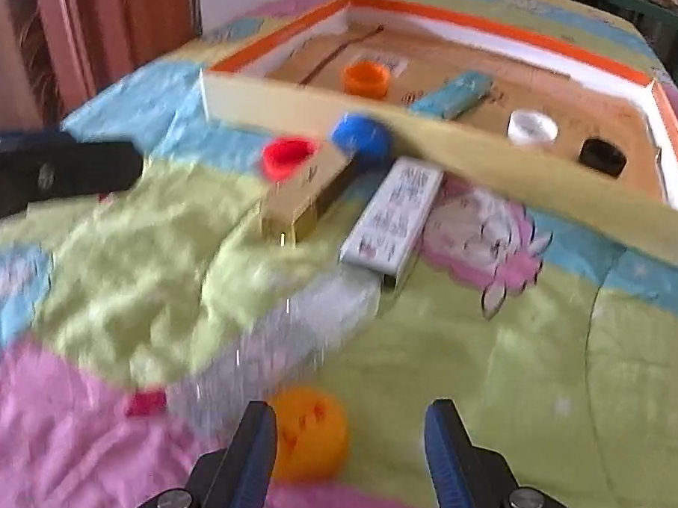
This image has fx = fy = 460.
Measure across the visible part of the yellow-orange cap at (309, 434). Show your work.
True size ≈ 3.0 cm
Opposite edges: (308, 386), (311, 483)
Size in pixels = √((311 − 308)² + (483 − 386)²) = 97 px
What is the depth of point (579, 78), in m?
0.343
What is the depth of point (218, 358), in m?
0.139
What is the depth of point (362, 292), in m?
0.161
